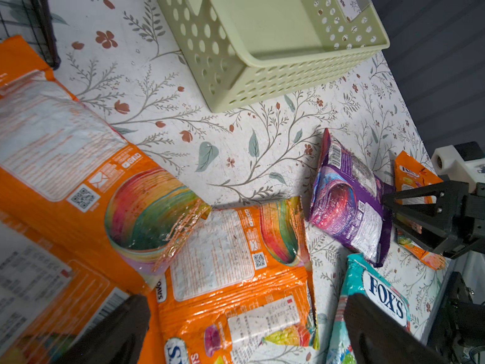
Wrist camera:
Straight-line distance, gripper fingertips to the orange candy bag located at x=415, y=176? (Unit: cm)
44.0 centimetres.
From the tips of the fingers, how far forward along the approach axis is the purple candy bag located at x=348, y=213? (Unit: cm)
14.6 centimetres.
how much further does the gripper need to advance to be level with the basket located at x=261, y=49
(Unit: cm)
25.9 centimetres.
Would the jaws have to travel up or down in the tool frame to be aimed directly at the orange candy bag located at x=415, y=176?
Down.
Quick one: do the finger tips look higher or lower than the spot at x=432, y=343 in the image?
Higher.
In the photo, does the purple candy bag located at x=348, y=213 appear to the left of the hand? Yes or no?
No.
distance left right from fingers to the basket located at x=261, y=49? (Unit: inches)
Right 0.9 inches.
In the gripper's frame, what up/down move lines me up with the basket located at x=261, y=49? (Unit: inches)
Up 4.5 inches.
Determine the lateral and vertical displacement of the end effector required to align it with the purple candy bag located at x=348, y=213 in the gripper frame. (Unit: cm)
Right 12.5 centimetres and down 5.3 centimetres.
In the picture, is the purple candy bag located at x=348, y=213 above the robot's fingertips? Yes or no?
Yes.
